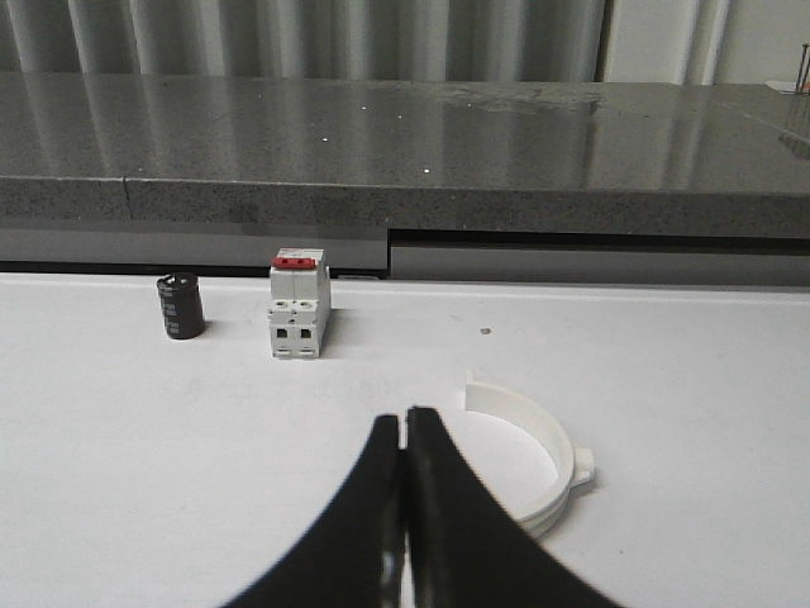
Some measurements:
Operator: What's the depth of the breaker in this frame? A rough figure will do.
Robot: Approximately 0.46 m.
